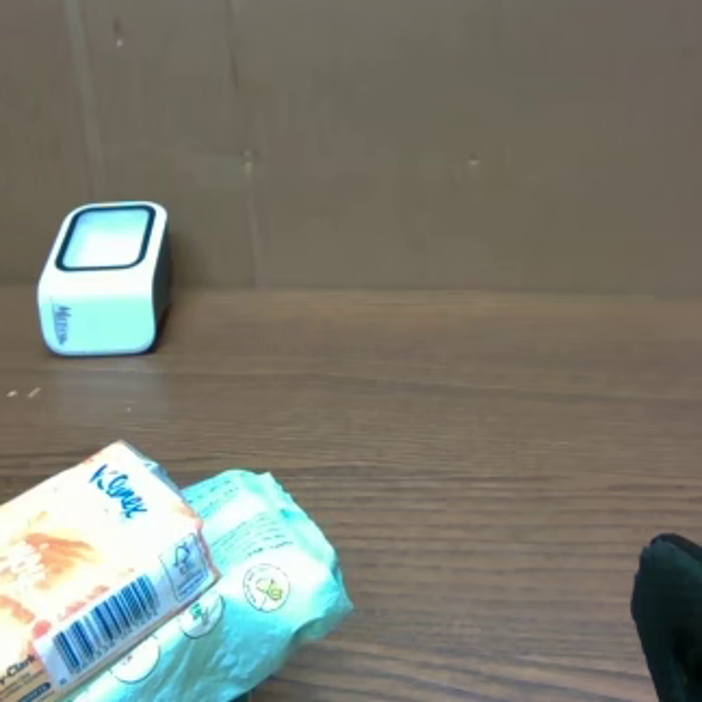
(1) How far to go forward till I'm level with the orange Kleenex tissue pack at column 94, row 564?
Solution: About 0.062 m
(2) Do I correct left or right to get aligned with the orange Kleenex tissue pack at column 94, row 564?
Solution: Left
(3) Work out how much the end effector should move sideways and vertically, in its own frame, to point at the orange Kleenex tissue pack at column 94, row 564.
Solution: 0.053 m to the left and 0.061 m down
